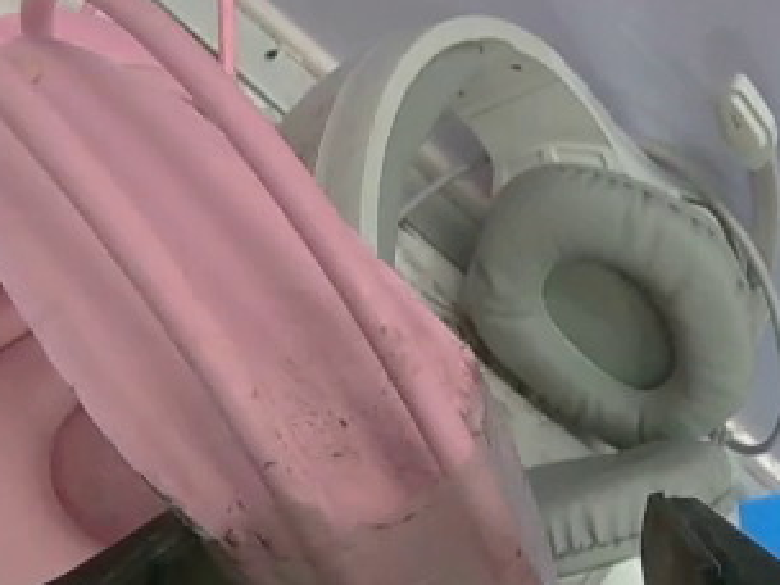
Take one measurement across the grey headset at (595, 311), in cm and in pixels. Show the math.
Real size: about 15.7 cm
Edges: (420, 34), (719, 507)
Size in the image = sqrt((719 - 420)^2 + (507 - 34)^2) = 560 px
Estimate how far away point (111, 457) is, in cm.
25.4
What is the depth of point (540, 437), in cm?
35.1
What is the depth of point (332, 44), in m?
0.371
